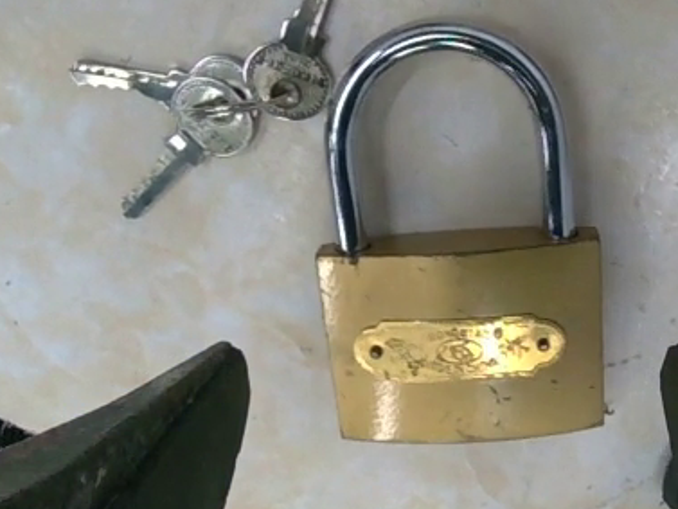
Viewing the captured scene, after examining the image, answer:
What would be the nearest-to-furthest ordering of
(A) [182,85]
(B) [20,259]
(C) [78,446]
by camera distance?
(C) [78,446] < (A) [182,85] < (B) [20,259]

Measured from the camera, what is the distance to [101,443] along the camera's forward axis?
0.10 m

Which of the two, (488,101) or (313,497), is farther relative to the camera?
(313,497)

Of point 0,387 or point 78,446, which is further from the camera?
point 0,387

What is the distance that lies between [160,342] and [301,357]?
3.7cm

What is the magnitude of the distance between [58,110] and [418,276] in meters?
0.09

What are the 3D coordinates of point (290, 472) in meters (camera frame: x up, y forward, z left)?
(-0.060, 0.222, 0.012)

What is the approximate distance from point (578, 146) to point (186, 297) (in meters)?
0.11

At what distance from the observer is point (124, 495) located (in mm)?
102

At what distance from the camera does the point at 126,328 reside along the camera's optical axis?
0.21 metres

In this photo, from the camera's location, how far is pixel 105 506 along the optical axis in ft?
0.32

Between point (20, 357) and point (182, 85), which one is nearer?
point (182, 85)

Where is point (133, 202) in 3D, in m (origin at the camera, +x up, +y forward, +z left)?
(0.013, 0.202, 0.049)

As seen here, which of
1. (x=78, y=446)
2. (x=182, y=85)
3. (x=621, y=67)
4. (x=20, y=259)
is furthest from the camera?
(x=20, y=259)

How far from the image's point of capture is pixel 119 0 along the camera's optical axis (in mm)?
187

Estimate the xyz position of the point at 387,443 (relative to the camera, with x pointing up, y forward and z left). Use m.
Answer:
(-0.051, 0.213, -0.014)

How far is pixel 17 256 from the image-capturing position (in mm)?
214

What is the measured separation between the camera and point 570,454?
204 mm

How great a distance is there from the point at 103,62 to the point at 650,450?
0.17 metres

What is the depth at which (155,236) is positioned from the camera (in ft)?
0.67

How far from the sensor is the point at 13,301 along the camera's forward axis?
0.717 ft

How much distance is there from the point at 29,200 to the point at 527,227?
12.3 centimetres

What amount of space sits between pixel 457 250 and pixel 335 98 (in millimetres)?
44
